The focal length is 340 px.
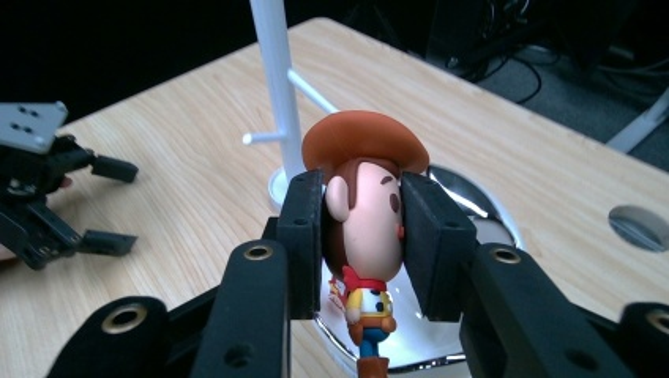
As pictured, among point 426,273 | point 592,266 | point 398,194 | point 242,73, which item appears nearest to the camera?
point 426,273

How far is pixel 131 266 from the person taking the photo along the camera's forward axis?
305 mm

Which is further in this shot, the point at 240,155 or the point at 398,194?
the point at 240,155

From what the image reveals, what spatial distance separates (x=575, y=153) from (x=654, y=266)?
13.2 cm

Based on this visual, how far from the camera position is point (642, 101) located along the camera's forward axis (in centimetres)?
135.8

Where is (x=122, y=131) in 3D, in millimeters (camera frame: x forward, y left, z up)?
(435, 270, 75)

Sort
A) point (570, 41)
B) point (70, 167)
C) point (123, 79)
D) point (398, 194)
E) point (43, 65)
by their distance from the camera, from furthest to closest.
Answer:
point (570, 41)
point (123, 79)
point (43, 65)
point (70, 167)
point (398, 194)

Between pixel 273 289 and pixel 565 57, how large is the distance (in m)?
1.979

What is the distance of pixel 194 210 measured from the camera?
343mm

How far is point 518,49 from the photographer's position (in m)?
1.648

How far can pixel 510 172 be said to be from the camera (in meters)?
0.349

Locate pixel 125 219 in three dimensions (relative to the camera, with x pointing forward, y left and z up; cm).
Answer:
(34.2, 20.8, -3.0)

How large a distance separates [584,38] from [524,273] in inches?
65.18

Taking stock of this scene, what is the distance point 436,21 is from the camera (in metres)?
1.427

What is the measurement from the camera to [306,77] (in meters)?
0.487

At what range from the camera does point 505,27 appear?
1520 millimetres

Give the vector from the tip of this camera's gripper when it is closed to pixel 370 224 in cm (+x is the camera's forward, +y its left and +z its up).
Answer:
(-1.9, -0.1, -0.1)

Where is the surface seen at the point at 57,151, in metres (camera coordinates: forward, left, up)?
(0.316, 0.256, 0.035)

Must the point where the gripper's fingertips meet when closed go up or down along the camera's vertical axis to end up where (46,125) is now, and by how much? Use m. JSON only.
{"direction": "up", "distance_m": 0.057}

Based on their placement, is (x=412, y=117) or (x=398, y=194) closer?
(x=398, y=194)

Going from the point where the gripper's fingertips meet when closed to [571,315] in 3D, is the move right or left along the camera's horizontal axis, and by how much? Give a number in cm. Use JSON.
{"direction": "right", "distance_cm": 3.0}

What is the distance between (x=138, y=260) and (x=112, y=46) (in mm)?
779

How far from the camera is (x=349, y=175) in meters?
0.101

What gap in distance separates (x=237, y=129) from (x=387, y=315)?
37.7 cm

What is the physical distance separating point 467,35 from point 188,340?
5.167 feet

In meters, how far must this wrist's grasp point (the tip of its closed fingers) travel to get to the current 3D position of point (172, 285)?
0.241

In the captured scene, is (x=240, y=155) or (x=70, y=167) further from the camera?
(x=240, y=155)
